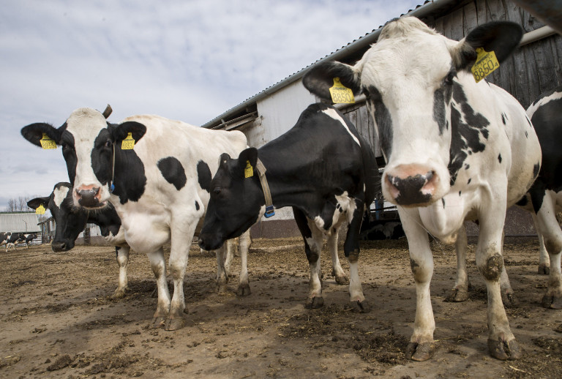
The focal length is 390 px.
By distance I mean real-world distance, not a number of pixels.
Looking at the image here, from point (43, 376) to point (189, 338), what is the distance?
44.9 inches

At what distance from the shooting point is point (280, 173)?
172 inches

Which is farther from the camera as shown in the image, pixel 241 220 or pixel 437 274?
pixel 437 274

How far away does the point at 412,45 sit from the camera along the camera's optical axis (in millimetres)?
2482

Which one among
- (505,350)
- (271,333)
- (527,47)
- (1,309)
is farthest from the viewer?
(527,47)

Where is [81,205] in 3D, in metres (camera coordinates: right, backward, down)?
(-1.94, -3.80, 0.15)

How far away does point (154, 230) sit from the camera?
14.8 feet

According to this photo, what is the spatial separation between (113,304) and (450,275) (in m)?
4.76

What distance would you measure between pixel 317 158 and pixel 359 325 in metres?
1.90

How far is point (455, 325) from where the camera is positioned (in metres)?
3.19

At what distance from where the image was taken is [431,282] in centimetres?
495

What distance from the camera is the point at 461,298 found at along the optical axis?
156 inches

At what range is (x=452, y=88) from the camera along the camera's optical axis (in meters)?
2.60

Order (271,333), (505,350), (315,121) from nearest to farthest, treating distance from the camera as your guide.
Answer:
1. (505,350)
2. (271,333)
3. (315,121)

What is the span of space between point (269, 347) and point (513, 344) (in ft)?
5.56

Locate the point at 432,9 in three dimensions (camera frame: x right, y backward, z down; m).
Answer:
(3.13, -8.05, -3.72)

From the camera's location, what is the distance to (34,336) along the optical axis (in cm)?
411

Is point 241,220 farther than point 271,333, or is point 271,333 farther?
point 241,220

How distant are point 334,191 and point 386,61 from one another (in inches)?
85.5

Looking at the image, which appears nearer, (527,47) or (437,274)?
(437,274)

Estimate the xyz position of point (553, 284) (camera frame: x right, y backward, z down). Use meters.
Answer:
(2.45, -3.51, 0.85)

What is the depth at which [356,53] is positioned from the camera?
405 inches

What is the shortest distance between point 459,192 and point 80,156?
3.55 m
